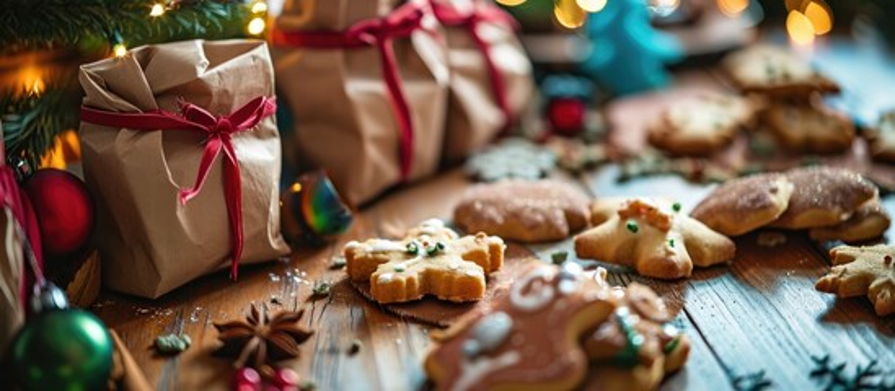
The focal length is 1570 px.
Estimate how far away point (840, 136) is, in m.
0.741
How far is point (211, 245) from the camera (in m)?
0.617
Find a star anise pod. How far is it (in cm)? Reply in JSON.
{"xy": [263, 336], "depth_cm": 57.2}
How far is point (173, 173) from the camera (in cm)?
60.2
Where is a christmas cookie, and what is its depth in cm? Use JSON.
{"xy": [651, 238], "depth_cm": 63.3}
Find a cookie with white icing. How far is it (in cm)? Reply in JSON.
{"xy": [426, 264], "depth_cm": 61.1}
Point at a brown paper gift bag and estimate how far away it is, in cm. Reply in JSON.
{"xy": [175, 157], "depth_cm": 60.5}
